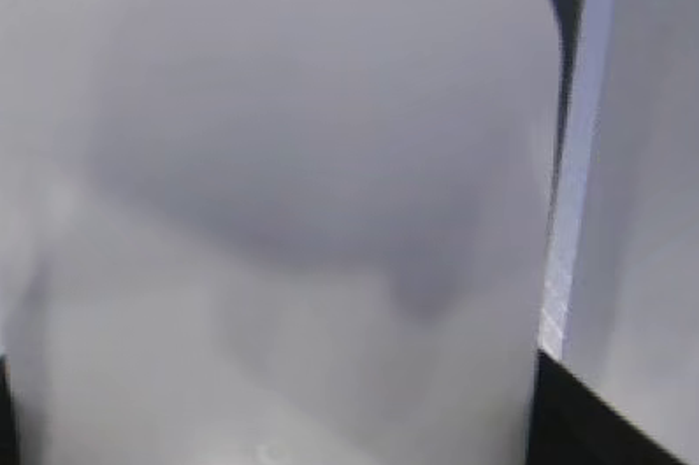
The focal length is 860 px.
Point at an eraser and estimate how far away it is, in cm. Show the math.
Position in the image: (269, 178)
Edge pixels: (6, 292), (541, 292)
Span in the image = 541 − 6 = 535 px
Real span ≈ 5.8 cm
Depth = focal length × real span ÷ span in the image = 860 × 5.8 ÷ 535 = 9.3 cm
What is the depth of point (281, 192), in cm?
8.9
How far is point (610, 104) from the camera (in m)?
0.136
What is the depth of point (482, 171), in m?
0.090
